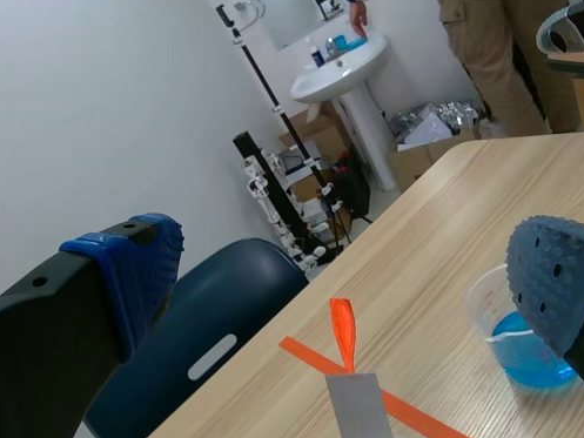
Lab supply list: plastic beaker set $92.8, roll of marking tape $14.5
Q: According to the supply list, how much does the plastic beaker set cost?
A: $92.8
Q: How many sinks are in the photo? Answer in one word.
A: One
Q: Say which is more distant from the camera: the person at (497, 21) or the surface at (336, 141).
A: I think the surface at (336, 141).
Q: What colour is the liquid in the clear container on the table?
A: Blue
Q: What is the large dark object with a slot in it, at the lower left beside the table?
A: A chair
